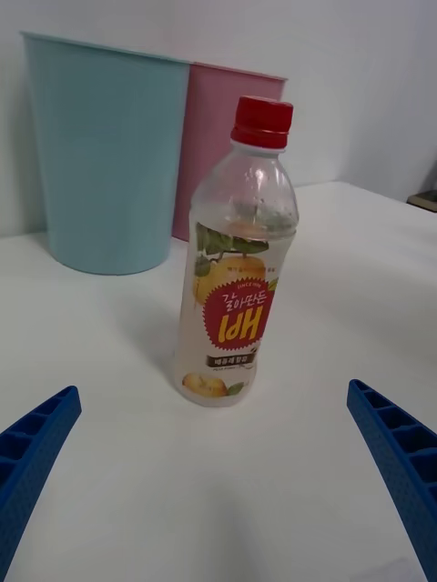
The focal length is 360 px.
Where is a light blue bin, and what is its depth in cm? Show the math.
Location: (105, 155)
Edge pixels: (82, 271), (107, 48)
Size in the image = √((107 - 82)² + (271 - 48)²) = 224 px
Real size ≈ 22.2 cm
Depth = focal length × real size / size in the image = 360 × 22.2 / 224 = 35.7 cm
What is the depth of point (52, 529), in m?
0.191
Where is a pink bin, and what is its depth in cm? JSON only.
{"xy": [218, 136], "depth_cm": 43.8}
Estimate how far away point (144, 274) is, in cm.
43.1
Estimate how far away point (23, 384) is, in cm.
26.9
